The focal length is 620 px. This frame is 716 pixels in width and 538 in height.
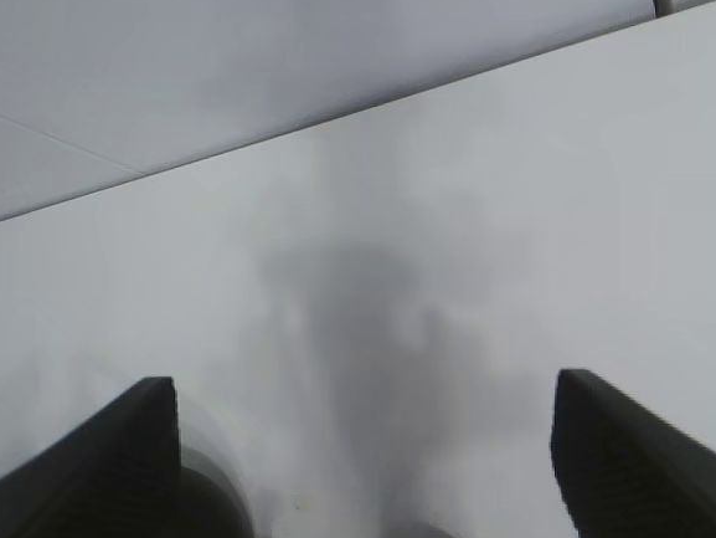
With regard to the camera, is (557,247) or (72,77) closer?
(557,247)

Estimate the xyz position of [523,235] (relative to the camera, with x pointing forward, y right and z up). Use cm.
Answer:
(38.0, 10.1, 2.1)

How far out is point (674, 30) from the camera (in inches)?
14.51

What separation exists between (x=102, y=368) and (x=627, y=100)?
0.44 meters

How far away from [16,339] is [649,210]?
1.800 feet

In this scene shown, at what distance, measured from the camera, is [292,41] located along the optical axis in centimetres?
40.3

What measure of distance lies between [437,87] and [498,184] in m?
0.09

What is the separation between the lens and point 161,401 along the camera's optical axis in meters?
0.11

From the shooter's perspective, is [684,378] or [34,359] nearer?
[684,378]

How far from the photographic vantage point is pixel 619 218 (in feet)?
1.17

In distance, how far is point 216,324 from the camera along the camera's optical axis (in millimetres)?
477

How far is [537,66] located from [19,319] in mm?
512

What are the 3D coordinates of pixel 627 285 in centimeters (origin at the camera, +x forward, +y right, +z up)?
(34.5, 14.7, -0.9)

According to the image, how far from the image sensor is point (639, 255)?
1.135 feet

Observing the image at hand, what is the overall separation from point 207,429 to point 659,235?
31.2 cm

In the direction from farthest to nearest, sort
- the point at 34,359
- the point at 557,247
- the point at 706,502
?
the point at 34,359 > the point at 557,247 > the point at 706,502

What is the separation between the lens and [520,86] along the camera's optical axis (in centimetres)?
40.7

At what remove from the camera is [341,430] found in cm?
40.4

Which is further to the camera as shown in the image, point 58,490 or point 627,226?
point 627,226

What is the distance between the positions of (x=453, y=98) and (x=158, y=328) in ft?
0.96

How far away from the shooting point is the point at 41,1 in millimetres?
356

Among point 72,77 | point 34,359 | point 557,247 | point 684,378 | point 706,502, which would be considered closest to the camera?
point 706,502

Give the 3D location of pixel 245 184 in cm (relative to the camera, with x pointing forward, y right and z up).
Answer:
(50.2, -9.2, 6.9)
